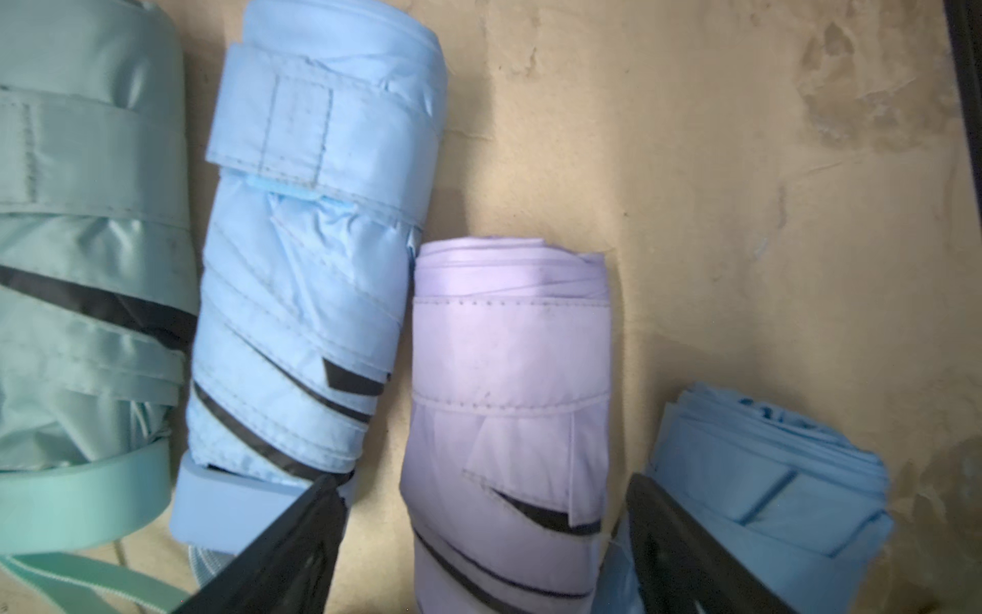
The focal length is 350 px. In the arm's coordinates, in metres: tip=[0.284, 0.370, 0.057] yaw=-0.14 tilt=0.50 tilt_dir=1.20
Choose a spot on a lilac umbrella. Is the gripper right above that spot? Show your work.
Lilac umbrella: pixel (510, 403)
Going straight down, the gripper lands at: (487, 501)
Gap right in the image ≈ 0.007 m
Gap up in the image ≈ 0.025 m
Image right, in the arm's axes = (cos(yaw), sin(yaw)) = (cos(-0.14), sin(-0.14)) = (0.990, -0.140)
Image up, in the arm's axes = (-sin(yaw), cos(yaw)) = (0.140, 0.990)
Move = gap right × image right + gap up × image up = 0.007 × (0.990, -0.140) + 0.025 × (0.140, 0.990) = (0.010, 0.024) m
New position = tip + move = (0.284, 0.370) + (0.010, 0.024) = (0.294, 0.394) m
Distance to move = √(0.010² + 0.024²) = 0.026 m
Lined up (within 0.02 m)? 0.026 ≥ 0.02, so no
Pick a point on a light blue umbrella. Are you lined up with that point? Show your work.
Light blue umbrella: pixel (314, 255)
Going straight down, the gripper lands at: (487, 501)
Gap right in the image ≈ -0.047 m
Gap up in the image ≈ 0.062 m
Image right, in the arm's axes = (cos(yaw), sin(yaw)) = (cos(-0.14), sin(-0.14)) = (0.990, -0.140)
Image up, in the arm's axes = (-sin(yaw), cos(yaw)) = (0.140, 0.990)
Move = gap right × image right + gap up × image up = -0.047 × (0.990, -0.140) + 0.062 × (0.140, 0.990) = (-0.038, 0.068) m
New position = tip + move = (0.284, 0.370) + (-0.038, 0.068) = (0.246, 0.438) m
Distance to move = √((-0.038)² + 0.068²) = 0.078 m
Lined up (within 0.02 m)? 0.078 ≥ 0.02, so no
